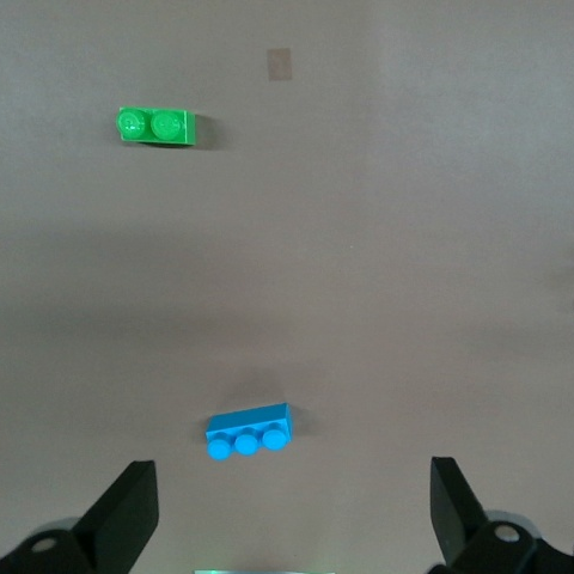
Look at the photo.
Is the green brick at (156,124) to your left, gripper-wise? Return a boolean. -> True
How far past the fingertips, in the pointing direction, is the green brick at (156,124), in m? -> Roughly 0.283 meters.
